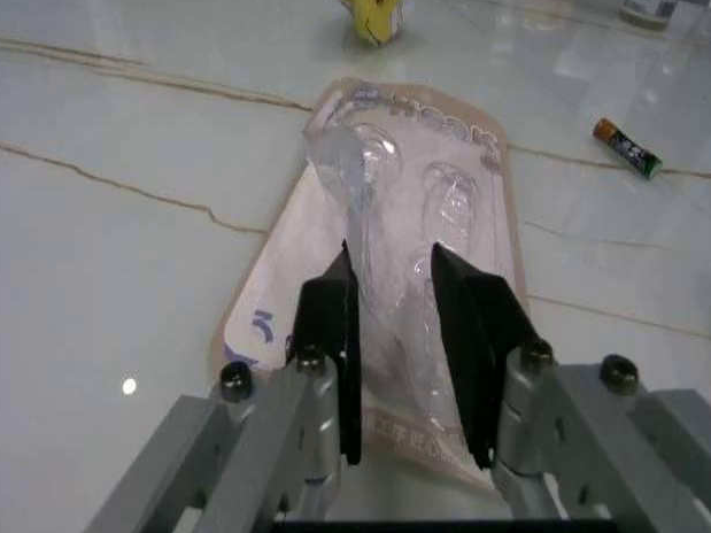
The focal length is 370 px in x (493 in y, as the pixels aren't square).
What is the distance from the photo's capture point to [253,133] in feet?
0.647

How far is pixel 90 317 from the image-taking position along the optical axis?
0.121 metres

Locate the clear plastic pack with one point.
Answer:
(393, 188)

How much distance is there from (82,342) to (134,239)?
38 mm

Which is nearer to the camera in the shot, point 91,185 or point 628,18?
point 91,185

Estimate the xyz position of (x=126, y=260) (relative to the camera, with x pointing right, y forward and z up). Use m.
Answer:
(-0.084, 0.137, 0.002)

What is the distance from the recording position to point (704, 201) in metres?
0.202

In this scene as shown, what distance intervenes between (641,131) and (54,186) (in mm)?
336

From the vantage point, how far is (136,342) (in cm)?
11.7

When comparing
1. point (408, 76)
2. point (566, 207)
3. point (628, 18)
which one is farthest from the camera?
point (628, 18)

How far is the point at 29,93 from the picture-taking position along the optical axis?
0.198m

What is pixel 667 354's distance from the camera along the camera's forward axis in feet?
0.445

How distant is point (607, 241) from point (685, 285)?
3.2cm

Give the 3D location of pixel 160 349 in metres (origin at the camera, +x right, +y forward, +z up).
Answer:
(-0.061, 0.117, -0.020)

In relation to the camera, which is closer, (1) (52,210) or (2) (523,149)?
(1) (52,210)

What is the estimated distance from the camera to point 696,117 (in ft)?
0.895

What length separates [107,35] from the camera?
0.826ft

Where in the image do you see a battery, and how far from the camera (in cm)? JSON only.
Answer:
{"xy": [626, 148], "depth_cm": 21.9}

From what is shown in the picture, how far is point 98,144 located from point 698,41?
1.830 ft
